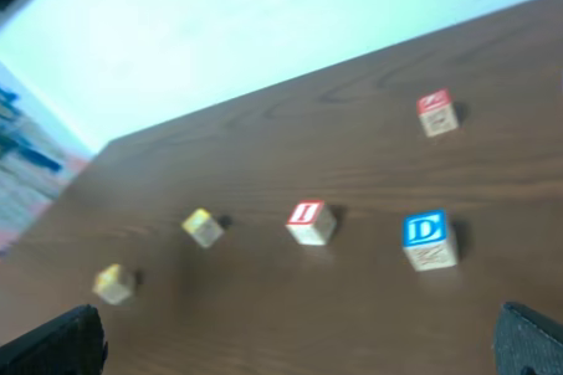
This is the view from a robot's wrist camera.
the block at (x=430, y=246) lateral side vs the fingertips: right
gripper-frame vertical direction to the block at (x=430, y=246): down
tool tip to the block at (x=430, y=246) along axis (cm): 16.8
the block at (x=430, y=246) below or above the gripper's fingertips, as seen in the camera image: above
